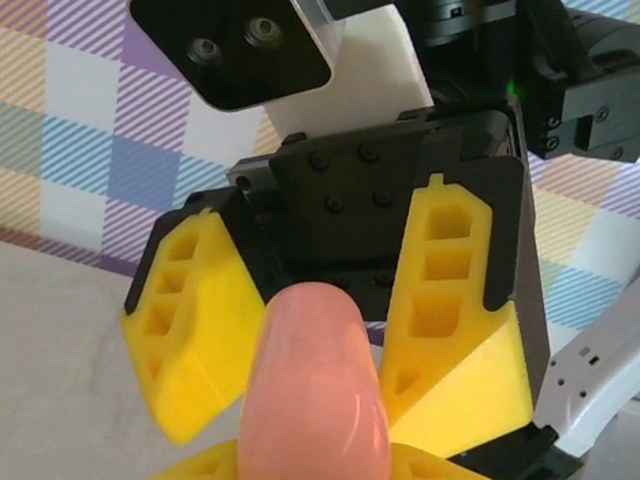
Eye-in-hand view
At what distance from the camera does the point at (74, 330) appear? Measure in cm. Somewhere near 57.9 centimetres.
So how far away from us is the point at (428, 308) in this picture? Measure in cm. The camera is 11.3 centimetres from the point at (428, 308).
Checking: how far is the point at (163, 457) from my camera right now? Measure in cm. Estimated at 46.8 centimetres.
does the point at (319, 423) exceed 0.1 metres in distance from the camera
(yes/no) No
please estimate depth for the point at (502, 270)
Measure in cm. 10.8 centimetres from the camera.
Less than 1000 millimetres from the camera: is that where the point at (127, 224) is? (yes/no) Yes
